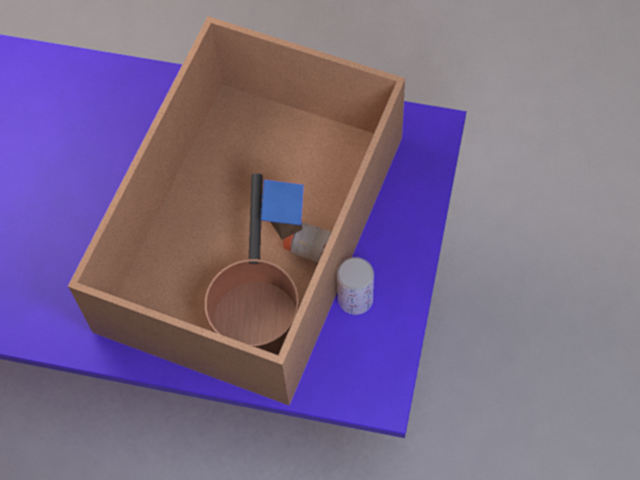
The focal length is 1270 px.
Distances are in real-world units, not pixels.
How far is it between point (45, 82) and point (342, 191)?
668 mm

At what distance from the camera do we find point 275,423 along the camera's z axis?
2.95m

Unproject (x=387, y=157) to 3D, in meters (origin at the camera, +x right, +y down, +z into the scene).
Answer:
(0.130, -0.159, 2.449)

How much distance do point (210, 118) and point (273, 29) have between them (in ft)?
3.01

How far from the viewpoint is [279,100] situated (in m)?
2.57

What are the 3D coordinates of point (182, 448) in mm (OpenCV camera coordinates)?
(-318, 482, 2931)

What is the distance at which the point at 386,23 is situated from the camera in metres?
3.42

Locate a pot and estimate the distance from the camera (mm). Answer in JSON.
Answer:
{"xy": [253, 292], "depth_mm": 2400}

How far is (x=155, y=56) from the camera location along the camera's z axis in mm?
3400

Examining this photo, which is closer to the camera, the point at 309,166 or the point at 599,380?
the point at 309,166

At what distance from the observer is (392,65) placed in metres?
3.36

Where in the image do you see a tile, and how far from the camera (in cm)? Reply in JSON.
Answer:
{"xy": [282, 202], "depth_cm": 233.7}

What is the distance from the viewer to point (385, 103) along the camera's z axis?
2.43 m

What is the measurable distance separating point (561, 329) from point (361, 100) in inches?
35.52

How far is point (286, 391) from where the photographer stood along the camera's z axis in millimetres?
2237

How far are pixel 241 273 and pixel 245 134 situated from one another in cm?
33.2

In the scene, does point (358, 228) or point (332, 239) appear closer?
point (332, 239)

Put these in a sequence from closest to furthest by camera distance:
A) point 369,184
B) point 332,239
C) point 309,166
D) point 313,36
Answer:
point 332,239
point 369,184
point 309,166
point 313,36

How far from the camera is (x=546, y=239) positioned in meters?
3.13
